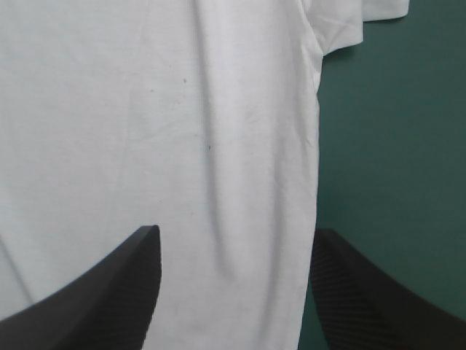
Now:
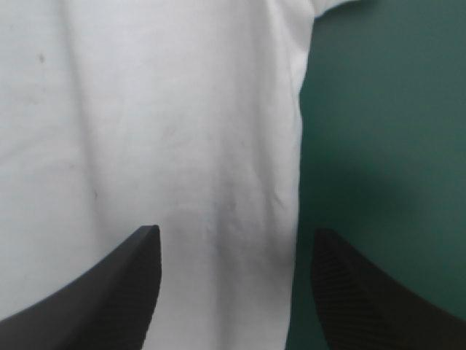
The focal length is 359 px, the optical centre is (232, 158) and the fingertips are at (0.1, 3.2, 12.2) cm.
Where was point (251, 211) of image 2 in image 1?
[294, 152]
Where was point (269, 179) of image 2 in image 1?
[303, 132]
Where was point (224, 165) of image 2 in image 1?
[278, 131]
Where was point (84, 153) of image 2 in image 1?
[203, 128]
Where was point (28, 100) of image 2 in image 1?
[175, 102]
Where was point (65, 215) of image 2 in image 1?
[189, 162]
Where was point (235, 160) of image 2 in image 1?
[284, 126]
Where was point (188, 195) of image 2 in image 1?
[258, 148]
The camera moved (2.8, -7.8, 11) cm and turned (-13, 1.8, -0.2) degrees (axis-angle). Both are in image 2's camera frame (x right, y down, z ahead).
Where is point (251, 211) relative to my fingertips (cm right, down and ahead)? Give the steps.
Match in image 1: (294, 152)
Lens distortion: small
Corrected for the turn = (294, 152) rotated by (13, -1.8, 0.2) degrees = (284, 69)
Shift in y = 69 - 211 = -142 px
Pixels from centre = 69 - 158 = -89 px
Depth = (focal length * move down - pixels from centre * move ahead) / shift = (359 * (-7.8) - (-89) * 11) / (-142) = (-2800.2 - (-979)) / (-142) = -1821.2 / (-142) = 12.8 cm
Right of the camera = (x - centre x) * depth / focal length = (251 - 232) * 12.8 / 359 = 0.7 cm
Down from the camera = (y - centre y) * depth / focal length = (211 - 158) * 12.8 / 359 = 1.9 cm
Offset = (right, down, depth) - fingertips = (0.7, 1.9, 12.8) - (0.1, 3.2, 12.2) = (0.6, -1.3, 0.6) cm
Would the fingertips close on that exact spot? maybe
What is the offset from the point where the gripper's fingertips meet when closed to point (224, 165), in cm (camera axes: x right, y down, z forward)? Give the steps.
Match in image 1: (278, 131)
Lens distortion: small
Corrected for the turn = (278, 131) rotated by (13, -1.8, 0.2) degrees = (269, 47)
Shift in y = 47 - 165 = -118 px
Pixels from centre = 47 - 158 = -111 px
Depth = (focal length * move down - pixels from centre * move ahead) / shift = (359 * (-7.8) - (-111) * 11) / (-118) = (-2800.2 - (-1221)) / (-118) = -1579.2 / (-118) = 13.4 cm
Right of the camera = (x - centre x) * depth / focal length = (224 - 232) * 13.4 / 359 = -0.3 cm
Down from the camera = (y - centre y) * depth / focal length = (165 - 158) * 13.4 / 359 = 0.3 cm
Offset = (right, down, depth) - fingertips = (-0.3, 0.3, 13.4) - (0.1, 3.2, 12.2) = (-0.4, -2.9, 1.2) cm
Would the fingertips close on that exact spot? no
